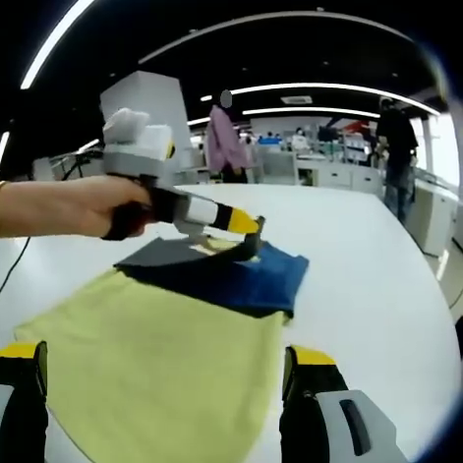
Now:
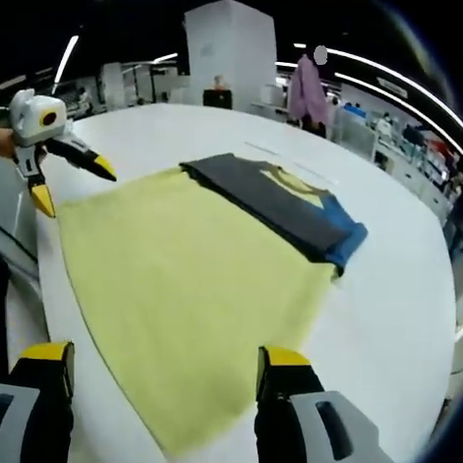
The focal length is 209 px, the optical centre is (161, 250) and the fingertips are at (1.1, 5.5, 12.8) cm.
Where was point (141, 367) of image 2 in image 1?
[127, 462]
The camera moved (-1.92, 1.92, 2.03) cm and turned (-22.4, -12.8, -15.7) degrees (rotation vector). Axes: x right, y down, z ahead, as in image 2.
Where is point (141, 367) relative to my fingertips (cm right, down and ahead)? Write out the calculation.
Match in image 1: (127, 462)
Lens distortion: too large to triangulate
Estimated depth ≈ 14.0 cm
Right of the camera ≈ -1.6 cm
Down from the camera ≈ 8.8 cm
Offset = (right, down, depth) - fingertips = (-1.6, 8.8, 14.0) - (1.1, 5.5, 12.8) = (-2.7, 3.3, 1.2) cm
Is that point where the fingertips would close? no
